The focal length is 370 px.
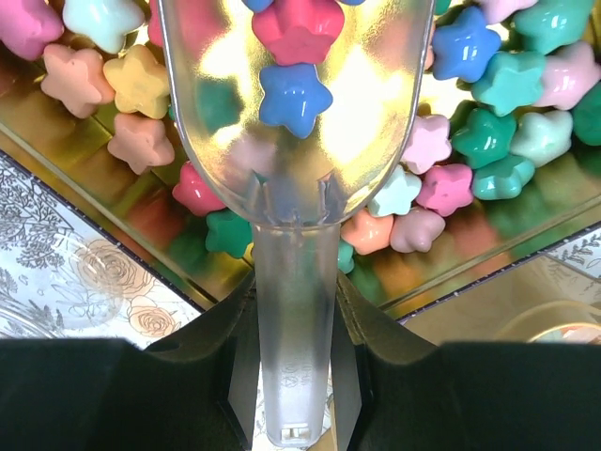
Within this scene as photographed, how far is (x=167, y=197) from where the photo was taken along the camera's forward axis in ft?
0.51

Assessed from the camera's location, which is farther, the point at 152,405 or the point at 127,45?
the point at 127,45

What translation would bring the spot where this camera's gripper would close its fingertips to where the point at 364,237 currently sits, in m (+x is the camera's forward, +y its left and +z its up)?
(0.013, -0.029, 0.016)

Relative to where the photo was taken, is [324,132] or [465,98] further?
[465,98]

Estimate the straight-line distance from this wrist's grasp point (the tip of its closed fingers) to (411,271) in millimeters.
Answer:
49

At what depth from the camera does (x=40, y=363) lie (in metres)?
0.03

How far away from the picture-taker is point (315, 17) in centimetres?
7.5

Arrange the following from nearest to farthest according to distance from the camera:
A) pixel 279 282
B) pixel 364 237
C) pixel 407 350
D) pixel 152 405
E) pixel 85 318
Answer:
pixel 152 405, pixel 407 350, pixel 279 282, pixel 364 237, pixel 85 318

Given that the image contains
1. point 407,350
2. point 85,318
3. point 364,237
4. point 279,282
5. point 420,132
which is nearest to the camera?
point 407,350

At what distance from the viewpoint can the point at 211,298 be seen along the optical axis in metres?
0.14

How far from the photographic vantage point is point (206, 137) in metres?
0.09

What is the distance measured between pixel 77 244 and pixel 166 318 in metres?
0.06

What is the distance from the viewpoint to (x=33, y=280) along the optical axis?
0.19 metres

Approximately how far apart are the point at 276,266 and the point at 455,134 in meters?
0.09

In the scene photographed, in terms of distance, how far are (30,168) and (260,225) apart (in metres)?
0.07

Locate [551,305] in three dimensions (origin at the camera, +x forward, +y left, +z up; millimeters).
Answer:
(150, -103, -31)

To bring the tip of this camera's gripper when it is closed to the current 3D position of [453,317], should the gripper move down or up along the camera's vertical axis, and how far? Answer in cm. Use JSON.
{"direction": "down", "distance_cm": 2.5}

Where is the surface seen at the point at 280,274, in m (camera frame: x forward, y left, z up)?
(0.103, 0.006, -0.013)

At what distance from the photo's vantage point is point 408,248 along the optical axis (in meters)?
0.16

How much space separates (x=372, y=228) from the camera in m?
0.16

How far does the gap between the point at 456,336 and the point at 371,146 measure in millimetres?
129

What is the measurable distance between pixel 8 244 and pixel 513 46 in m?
0.24

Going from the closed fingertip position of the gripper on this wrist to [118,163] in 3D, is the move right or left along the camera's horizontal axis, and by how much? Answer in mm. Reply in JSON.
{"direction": "left", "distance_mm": 68}

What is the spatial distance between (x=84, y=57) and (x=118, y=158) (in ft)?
0.11

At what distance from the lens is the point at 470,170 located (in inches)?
5.80

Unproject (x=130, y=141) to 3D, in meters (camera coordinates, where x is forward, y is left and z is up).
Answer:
(0.132, 0.061, 0.032)

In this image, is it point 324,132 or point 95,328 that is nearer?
point 324,132
